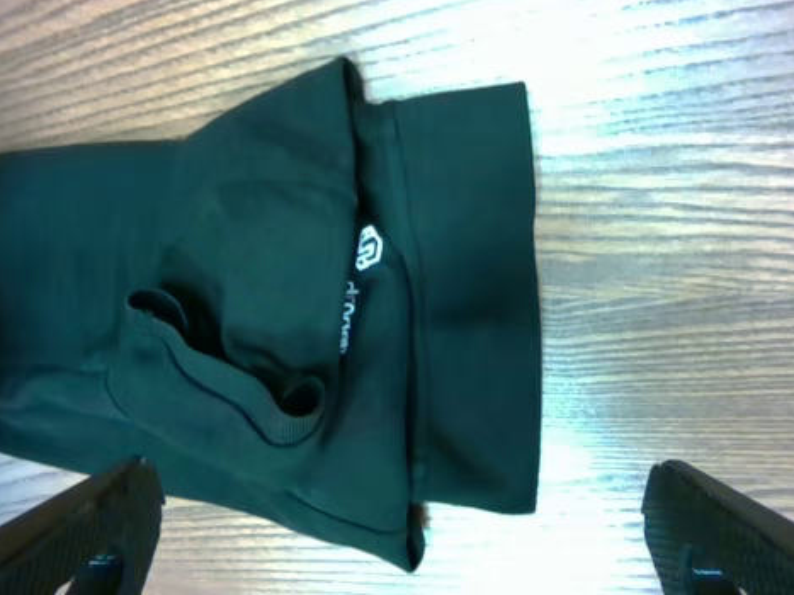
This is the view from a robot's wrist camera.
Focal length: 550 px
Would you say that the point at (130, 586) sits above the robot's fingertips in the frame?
No.
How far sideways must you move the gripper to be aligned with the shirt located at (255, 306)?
6.3 centimeters left to line up with the shirt located at (255, 306).
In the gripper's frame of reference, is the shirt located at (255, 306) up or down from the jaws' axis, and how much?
The TCP, moving up or down in the gripper's frame to center on the shirt located at (255, 306), needs to go 3.5 centimeters down.
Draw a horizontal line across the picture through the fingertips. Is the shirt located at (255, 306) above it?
Yes.
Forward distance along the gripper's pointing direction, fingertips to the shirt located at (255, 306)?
13.9 centimeters more.
